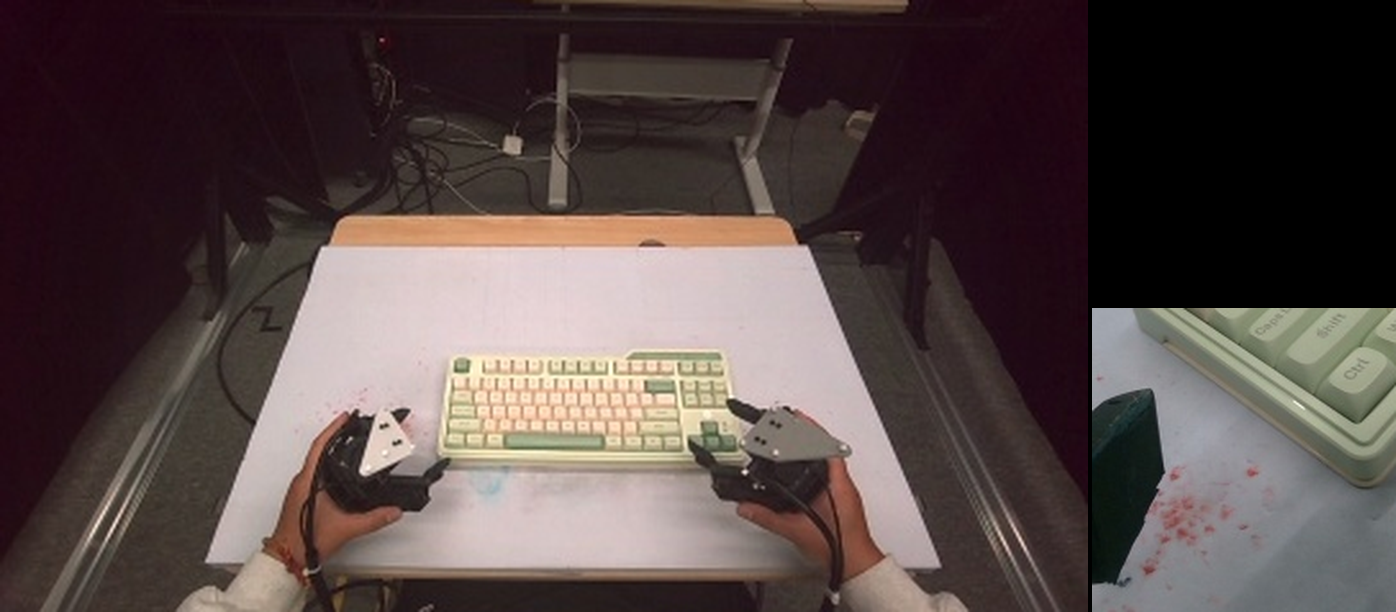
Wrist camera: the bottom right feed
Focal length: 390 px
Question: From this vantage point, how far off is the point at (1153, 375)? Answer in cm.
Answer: about 18.8 centimeters

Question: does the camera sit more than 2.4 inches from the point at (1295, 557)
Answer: yes

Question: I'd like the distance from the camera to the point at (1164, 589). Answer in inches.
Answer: about 5.5 inches

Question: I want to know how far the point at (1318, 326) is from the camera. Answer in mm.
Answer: about 129 millimeters

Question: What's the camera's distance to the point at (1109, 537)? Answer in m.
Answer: about 0.081 meters

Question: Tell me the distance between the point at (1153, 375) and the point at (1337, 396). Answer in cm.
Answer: about 10.2 centimeters

